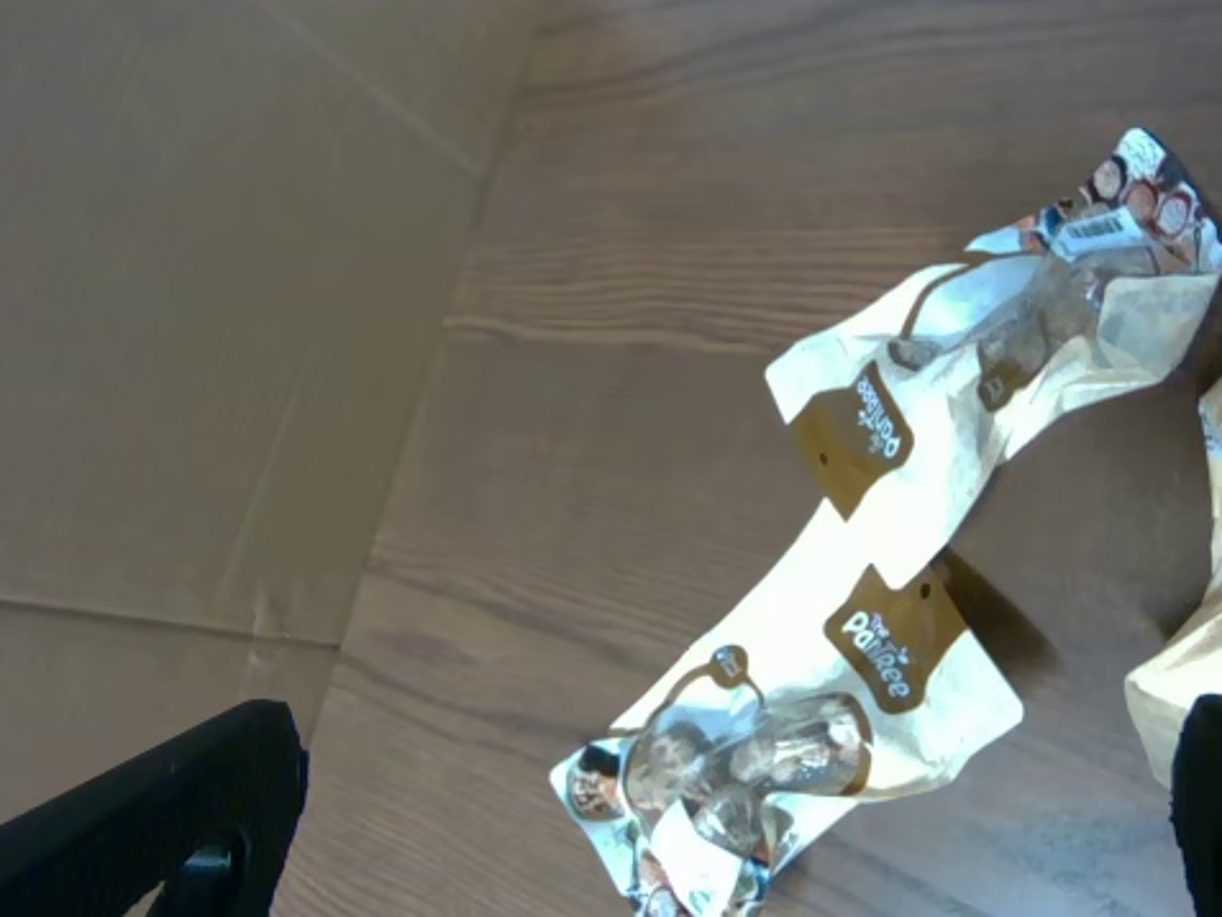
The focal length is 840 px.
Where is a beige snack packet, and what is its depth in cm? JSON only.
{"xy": [1043, 326], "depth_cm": 38.5}
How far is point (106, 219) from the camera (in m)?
0.467
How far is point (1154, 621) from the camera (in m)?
0.356
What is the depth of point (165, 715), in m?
0.519
